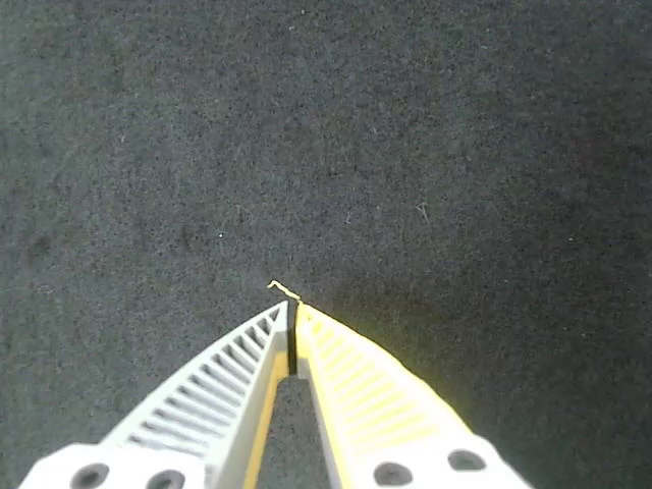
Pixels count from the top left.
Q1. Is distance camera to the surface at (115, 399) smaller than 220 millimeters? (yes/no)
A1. yes

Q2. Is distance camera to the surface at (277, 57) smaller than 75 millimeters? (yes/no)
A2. no

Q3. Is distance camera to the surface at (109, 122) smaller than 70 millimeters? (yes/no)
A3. no

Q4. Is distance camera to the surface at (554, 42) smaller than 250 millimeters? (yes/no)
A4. yes

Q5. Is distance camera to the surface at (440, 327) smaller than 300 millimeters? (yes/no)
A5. yes

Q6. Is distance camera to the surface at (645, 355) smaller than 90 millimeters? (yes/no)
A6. no

